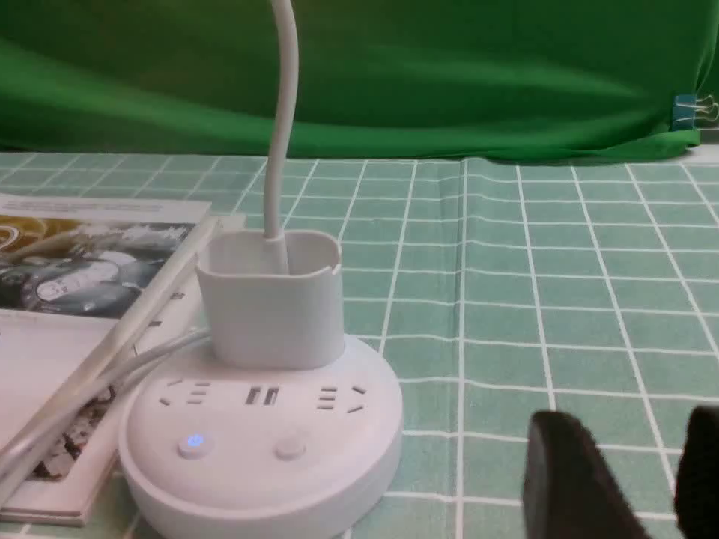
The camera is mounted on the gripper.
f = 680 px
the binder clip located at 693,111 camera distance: 22.4 in
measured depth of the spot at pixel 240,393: 13.0 in
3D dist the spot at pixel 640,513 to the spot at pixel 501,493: 2.4 in
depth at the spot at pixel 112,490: 12.6 in
